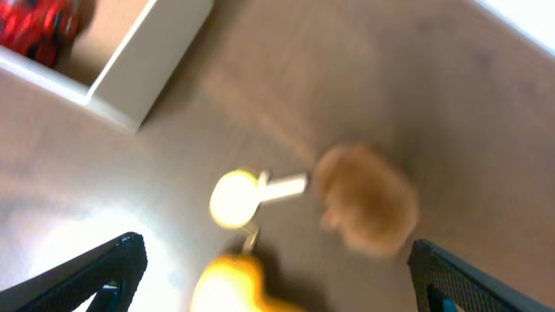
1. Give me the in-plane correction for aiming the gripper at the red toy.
246 mm to the left, 76 mm up
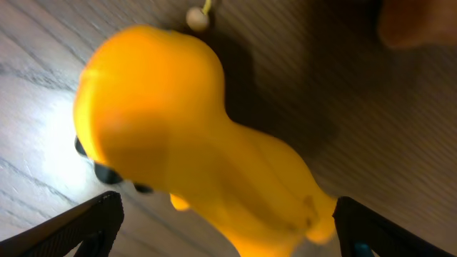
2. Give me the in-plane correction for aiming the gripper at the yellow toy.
26 mm to the left, 33 mm up
